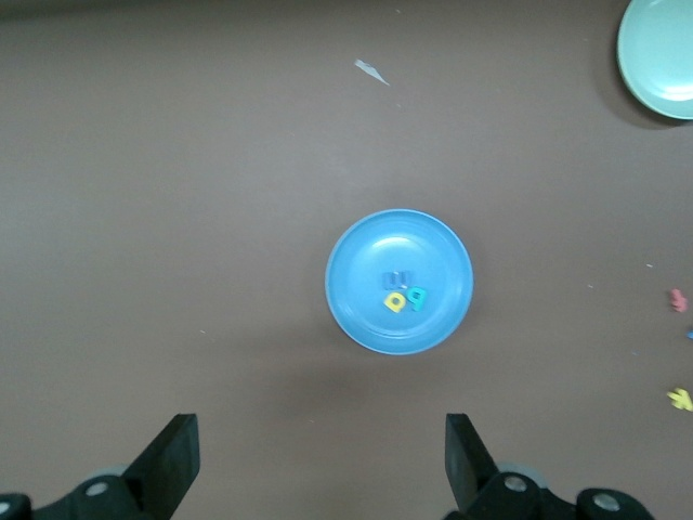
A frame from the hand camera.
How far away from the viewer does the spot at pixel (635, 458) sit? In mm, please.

~610 mm.

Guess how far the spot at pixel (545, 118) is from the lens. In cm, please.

~57.7 cm.

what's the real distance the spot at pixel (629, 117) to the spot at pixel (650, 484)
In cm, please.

~53.2 cm.

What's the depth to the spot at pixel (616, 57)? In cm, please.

~57.4 cm.

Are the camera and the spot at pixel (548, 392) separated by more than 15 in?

Yes.

